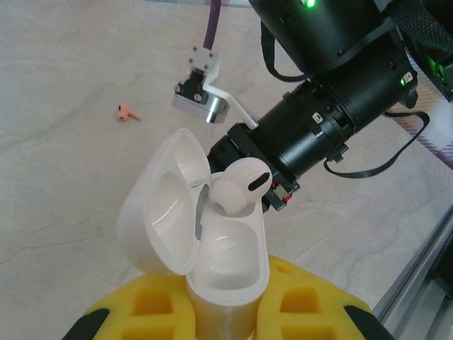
Query: If this image were rotated a full 360 degrees, on which side of the pink earbud at pixel <123, 113> would the glossy white earbud at pixel <245, 180> be, right or left?
Result: right
Query: Which way, right or left in the camera view, would the glossy white earbud at pixel <245, 180> need to slide to close the horizontal gap with the pink earbud at pixel <123, 113>?
Result: left
Query: If a ripple spread out evenly in all directions from the camera, which object would it pass first, the pink earbud at pixel <123, 113> or the glossy white earbud at pixel <245, 180>?
Result: the glossy white earbud
Query: If both were identical tools, which would look smaller to this wrist camera, the glossy white earbud at pixel <245, 180> or the pink earbud at pixel <123, 113>?
Result: the pink earbud
